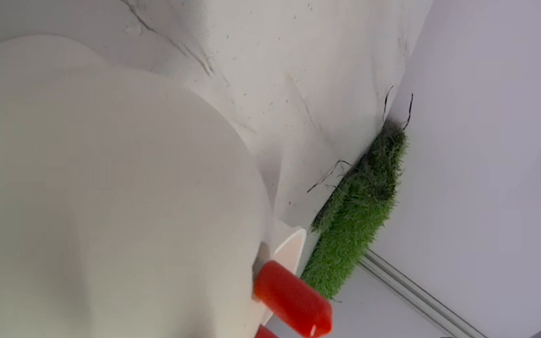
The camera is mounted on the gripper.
distant one of pixel 226,38, pixel 509,103 = Pixel 509,103.
depth to pixel 205,233 = 12.5 centimetres.
pixel 403,149 camera depth = 75.0 centimetres.
direct distance pixel 403,149–pixel 509,103 = 16.2 centimetres.
